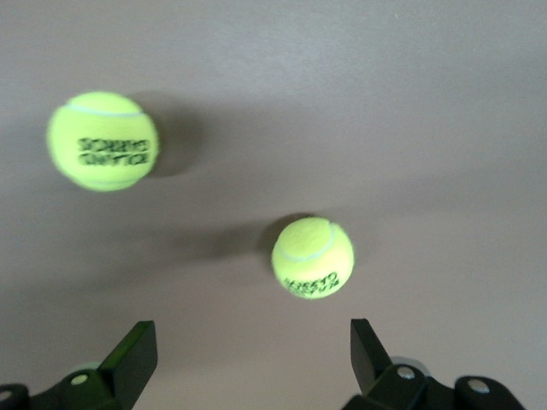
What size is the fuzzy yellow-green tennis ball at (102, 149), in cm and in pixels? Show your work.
True span ≈ 6.6 cm
Opposite edges: (102, 91), (102, 190)
Apparent span = 190 - 91 = 99 px
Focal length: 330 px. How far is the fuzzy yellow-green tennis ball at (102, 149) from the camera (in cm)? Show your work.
Depth = focal length * true span / apparent span = 330 * 6.6 / 99 = 22.0 cm
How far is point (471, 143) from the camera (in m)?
0.297
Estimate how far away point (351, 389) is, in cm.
38.5
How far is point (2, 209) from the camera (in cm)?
27.3
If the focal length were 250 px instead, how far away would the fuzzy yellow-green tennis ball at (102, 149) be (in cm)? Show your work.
Depth = focal length * true span / apparent span = 250 * 6.6 / 99 = 16.7 cm
